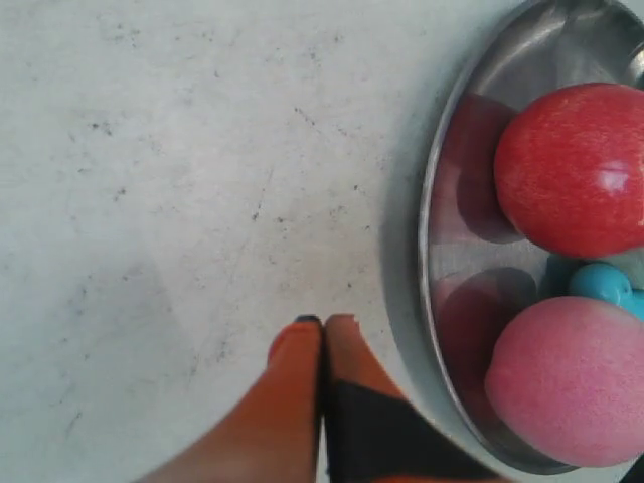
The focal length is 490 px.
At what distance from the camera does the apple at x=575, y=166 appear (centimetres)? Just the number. 21.1
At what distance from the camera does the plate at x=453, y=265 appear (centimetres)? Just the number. 24.5
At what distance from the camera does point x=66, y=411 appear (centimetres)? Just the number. 15.6
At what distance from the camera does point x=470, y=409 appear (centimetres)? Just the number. 24.3
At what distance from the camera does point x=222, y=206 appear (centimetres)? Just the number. 18.2
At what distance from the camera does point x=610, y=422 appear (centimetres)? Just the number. 20.3
